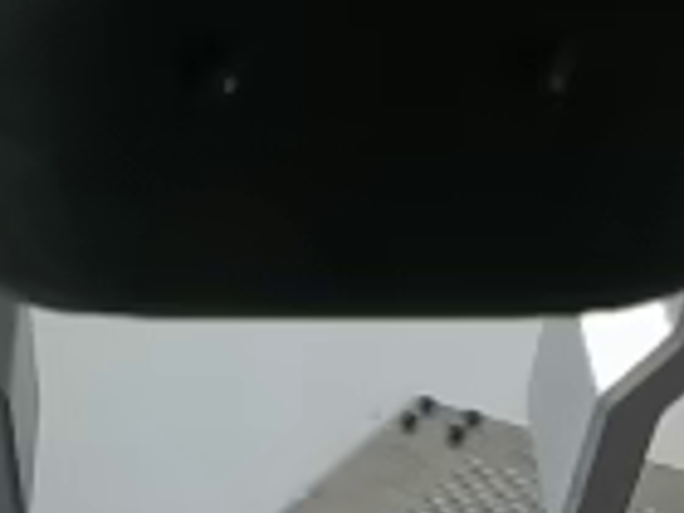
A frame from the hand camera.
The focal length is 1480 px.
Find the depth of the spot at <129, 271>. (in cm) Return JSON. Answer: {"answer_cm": 9.2}
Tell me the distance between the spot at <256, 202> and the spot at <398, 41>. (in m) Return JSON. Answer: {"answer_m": 0.013}
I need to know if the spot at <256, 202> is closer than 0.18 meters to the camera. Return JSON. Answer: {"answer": true}
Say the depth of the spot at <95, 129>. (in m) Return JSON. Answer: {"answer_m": 0.084}
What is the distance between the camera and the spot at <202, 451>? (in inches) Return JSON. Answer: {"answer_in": 63.3}
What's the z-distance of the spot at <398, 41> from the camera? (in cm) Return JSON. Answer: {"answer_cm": 8.2}
